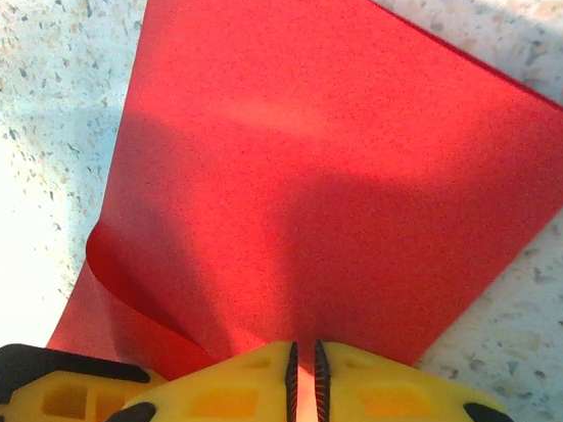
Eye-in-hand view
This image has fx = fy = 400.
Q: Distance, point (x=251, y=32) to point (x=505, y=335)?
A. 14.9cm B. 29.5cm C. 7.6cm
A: C. 7.6cm
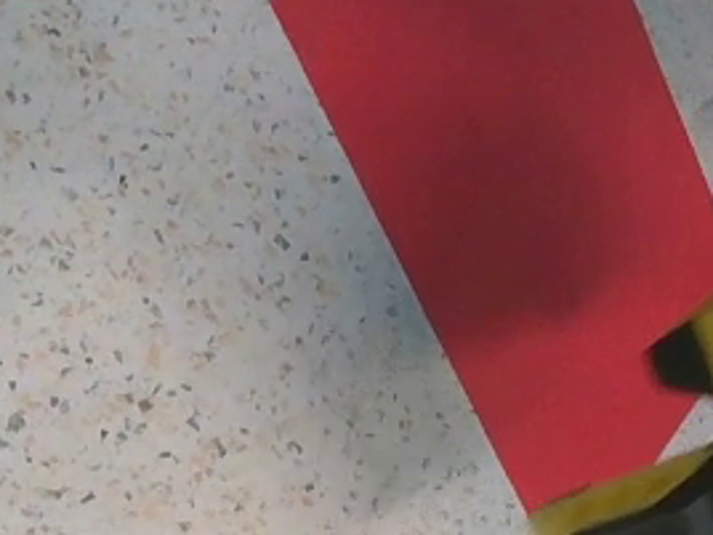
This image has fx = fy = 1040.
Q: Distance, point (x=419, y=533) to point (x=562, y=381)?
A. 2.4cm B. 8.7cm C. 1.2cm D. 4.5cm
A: B. 8.7cm
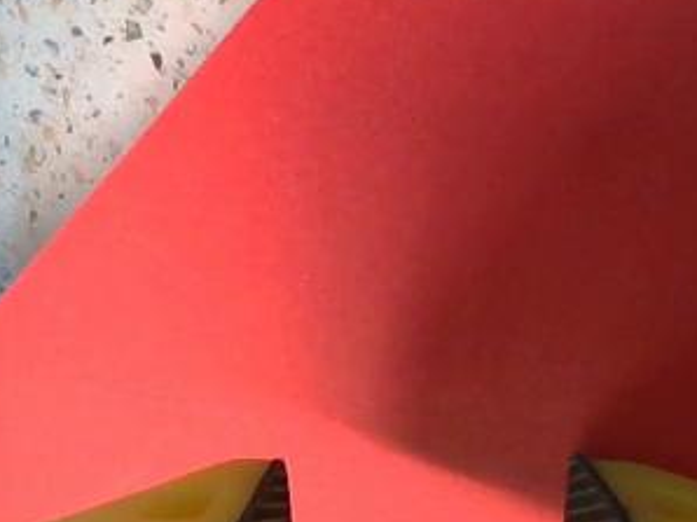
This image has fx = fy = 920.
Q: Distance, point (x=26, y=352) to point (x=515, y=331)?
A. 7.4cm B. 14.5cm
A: A. 7.4cm
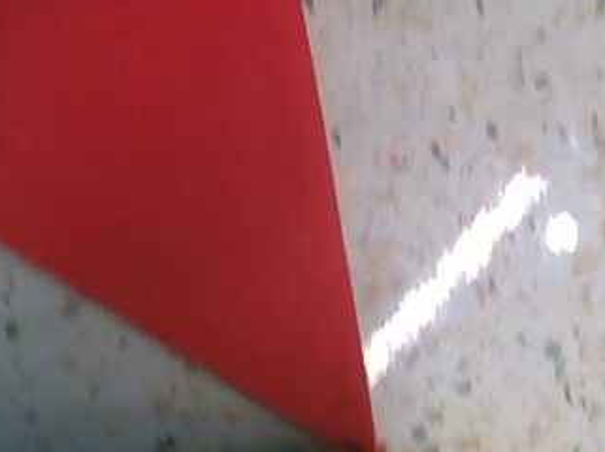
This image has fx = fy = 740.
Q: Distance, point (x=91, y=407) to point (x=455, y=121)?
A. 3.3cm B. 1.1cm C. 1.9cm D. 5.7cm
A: D. 5.7cm
